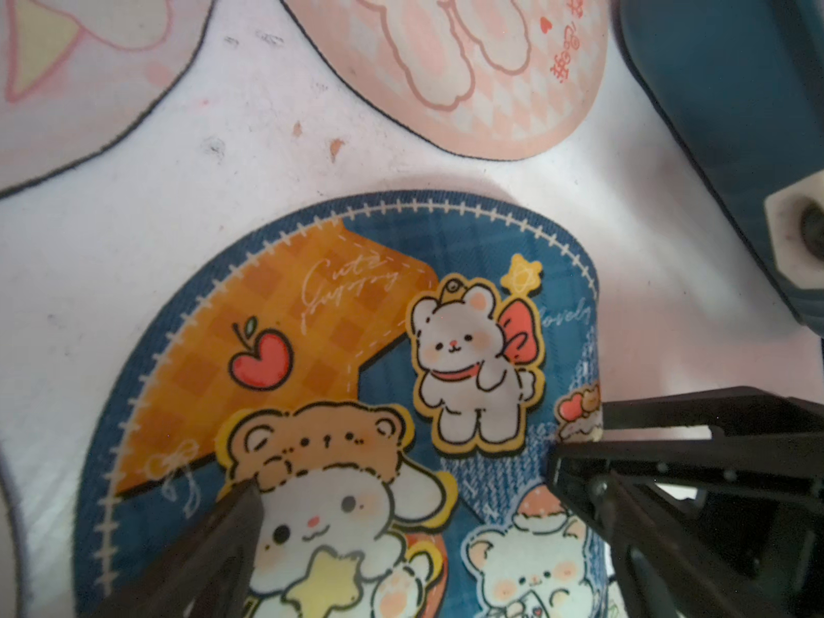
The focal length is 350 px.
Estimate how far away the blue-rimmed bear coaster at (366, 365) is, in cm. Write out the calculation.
Actual span ≈ 15.7 cm
Edges: (106, 404), (600, 404)
Apparent span = 600 − 106 = 494 px
Distance from the camera = focal length × actual span ÷ apparent span = 350 × 15.7 ÷ 494 = 11.1 cm
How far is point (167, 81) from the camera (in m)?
0.094
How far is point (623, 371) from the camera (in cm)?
17.7
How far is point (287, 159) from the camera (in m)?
0.108
